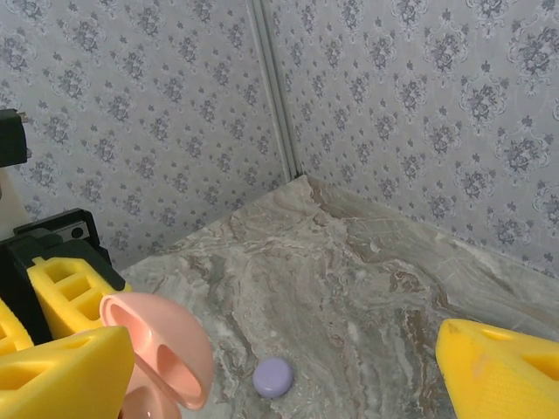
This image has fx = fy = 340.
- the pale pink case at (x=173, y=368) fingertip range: 4.0 centimeters
